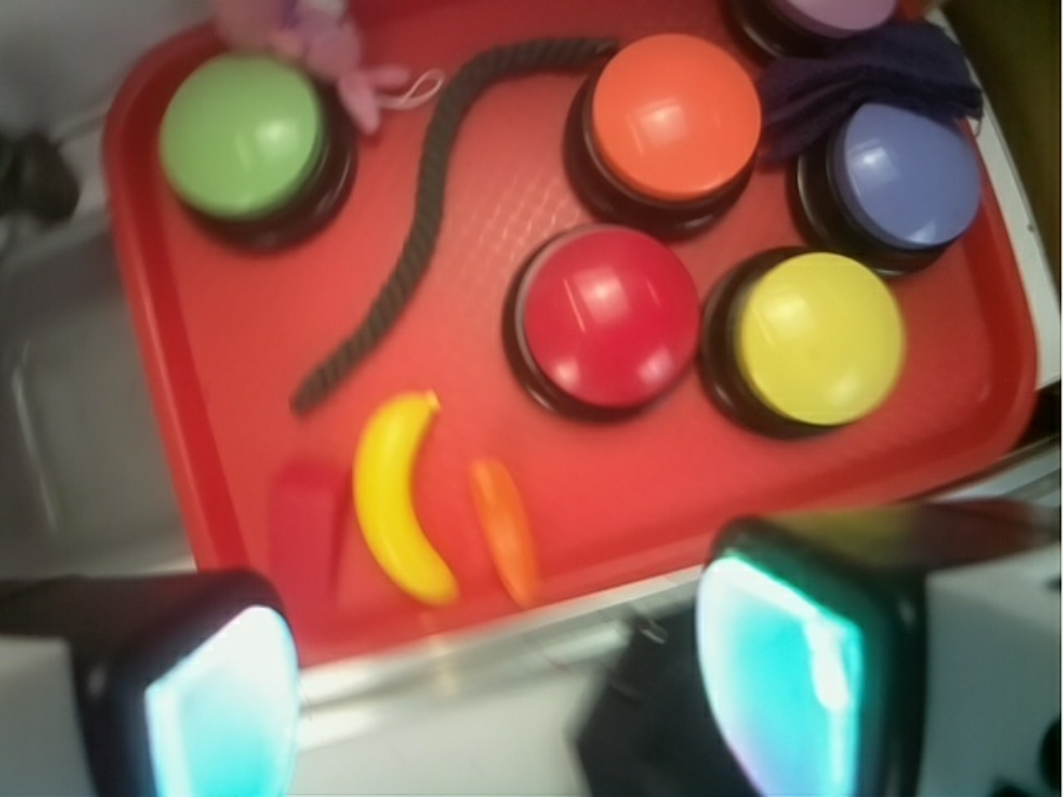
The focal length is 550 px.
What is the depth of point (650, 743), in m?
0.225
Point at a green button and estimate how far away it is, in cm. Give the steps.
Pixel: (241, 141)
Opposite edges: (241, 55), (241, 218)
Size in the image = 218 - 55 = 163 px
Real size: about 7.2 cm
Distance = focal length * real size / size in the image = 550 * 7.2 / 163 = 24.3 cm
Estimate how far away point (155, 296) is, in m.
0.251
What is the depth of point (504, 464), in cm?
25.9
